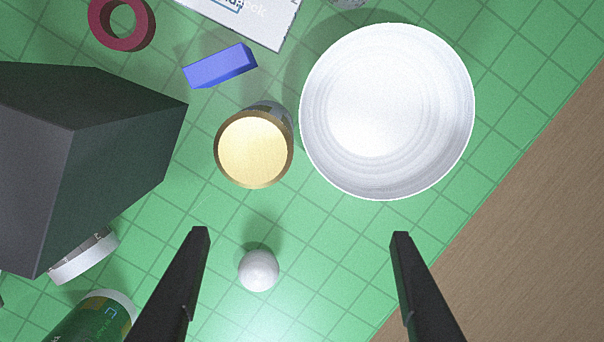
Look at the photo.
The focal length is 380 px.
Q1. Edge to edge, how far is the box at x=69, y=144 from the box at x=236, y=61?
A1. 1in.

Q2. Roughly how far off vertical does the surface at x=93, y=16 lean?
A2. 90°.

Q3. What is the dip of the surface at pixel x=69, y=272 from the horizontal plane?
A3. 5°.

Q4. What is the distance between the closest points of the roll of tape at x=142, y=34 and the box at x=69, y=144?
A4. 1in.

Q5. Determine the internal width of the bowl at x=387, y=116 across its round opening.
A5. 6in.

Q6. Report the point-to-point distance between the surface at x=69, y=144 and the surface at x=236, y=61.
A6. 6in.

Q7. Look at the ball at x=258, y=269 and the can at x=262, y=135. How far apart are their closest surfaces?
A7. 4in.

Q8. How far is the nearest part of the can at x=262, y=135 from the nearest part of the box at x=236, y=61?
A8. 1in.

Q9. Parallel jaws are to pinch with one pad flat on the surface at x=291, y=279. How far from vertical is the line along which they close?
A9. 0°.

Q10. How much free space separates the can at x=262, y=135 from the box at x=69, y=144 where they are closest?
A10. 2in.

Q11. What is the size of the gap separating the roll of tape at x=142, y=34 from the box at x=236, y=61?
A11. 2in.

